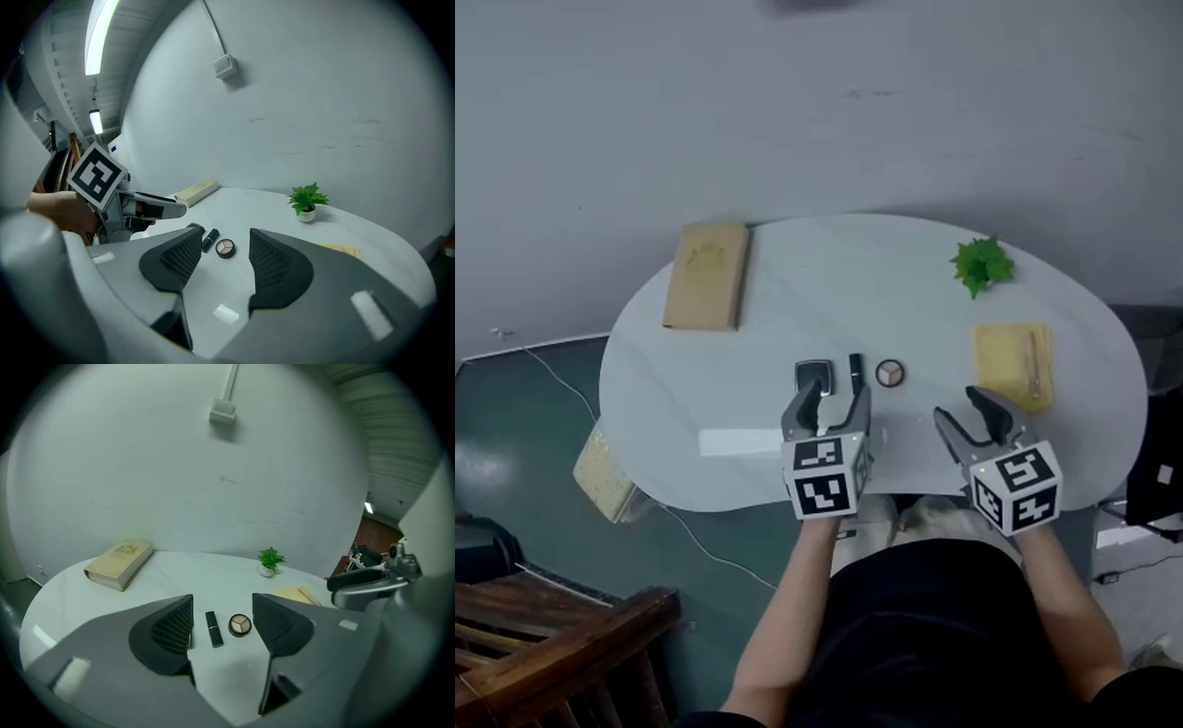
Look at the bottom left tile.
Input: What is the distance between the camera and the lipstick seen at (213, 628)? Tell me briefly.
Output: 0.176 metres or so.
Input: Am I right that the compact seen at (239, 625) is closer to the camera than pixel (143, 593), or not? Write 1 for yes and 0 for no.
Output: 1
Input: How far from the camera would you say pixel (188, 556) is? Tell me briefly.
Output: About 0.428 metres from the camera.
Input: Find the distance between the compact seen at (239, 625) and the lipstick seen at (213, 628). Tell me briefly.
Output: Straight line: 0.059 metres.
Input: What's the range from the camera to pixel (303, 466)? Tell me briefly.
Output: About 0.409 metres.
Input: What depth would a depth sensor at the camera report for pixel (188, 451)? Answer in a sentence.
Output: Its depth is about 0.299 metres.
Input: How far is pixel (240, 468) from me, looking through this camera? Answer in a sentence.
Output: It's roughly 0.367 metres from the lens.
